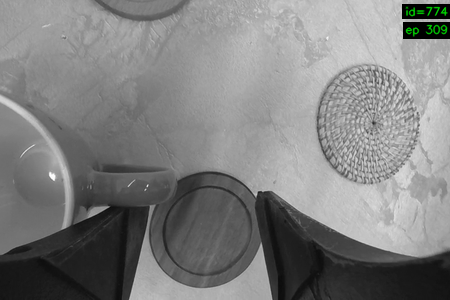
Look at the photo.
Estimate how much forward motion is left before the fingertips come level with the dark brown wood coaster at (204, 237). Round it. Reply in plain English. About 1 cm along the axis.
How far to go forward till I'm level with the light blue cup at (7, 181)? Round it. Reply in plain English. About 2 cm.
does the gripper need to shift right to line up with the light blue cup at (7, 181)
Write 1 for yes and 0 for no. 0
